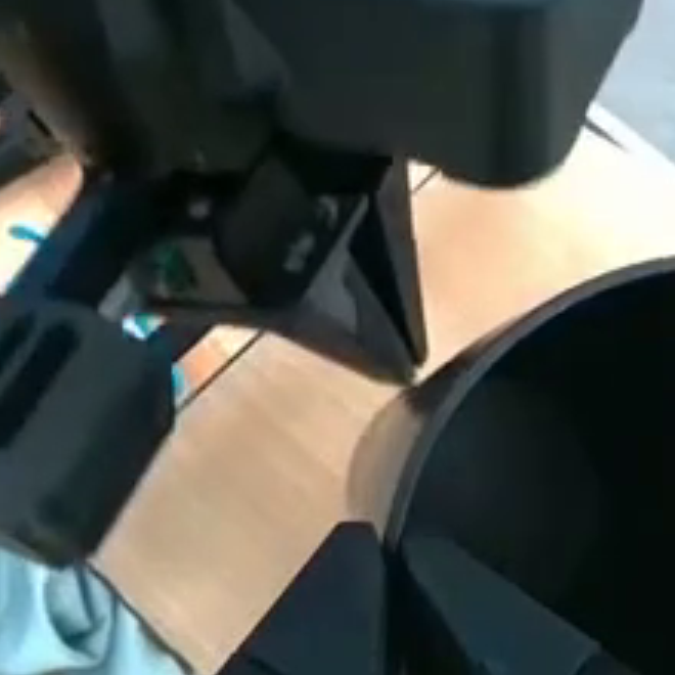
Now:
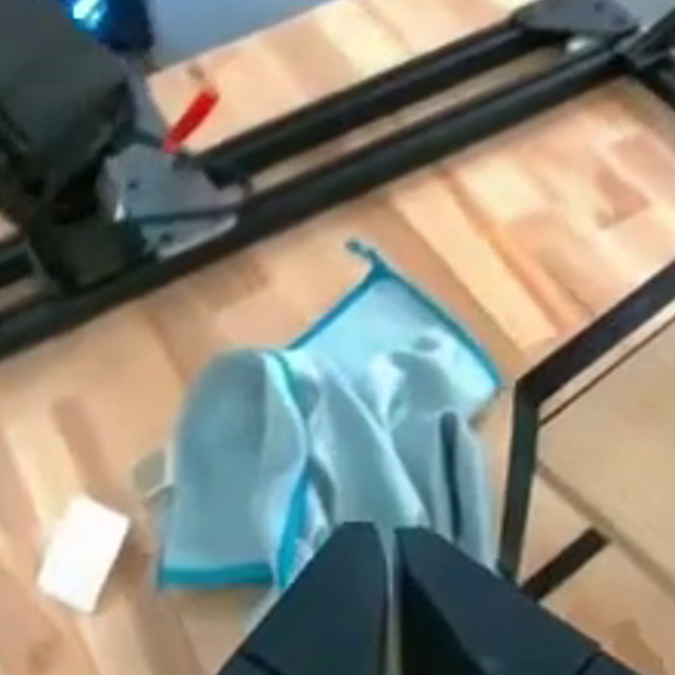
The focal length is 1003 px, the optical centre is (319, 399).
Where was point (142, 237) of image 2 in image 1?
out of view
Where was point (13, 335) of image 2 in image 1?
out of view
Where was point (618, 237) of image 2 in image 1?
hidden
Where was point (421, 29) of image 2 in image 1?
out of view
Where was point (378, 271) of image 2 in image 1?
hidden
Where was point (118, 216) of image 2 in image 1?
out of view
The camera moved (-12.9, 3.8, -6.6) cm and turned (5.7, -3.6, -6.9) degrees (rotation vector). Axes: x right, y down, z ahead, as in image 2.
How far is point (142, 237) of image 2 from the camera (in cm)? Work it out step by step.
Match in image 1: out of view, so can't triangulate
Estimated depth ≈ 57.7 cm
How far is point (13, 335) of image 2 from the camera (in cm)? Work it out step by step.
Match in image 1: out of view, so can't triangulate
Estimated depth ≈ 57.4 cm
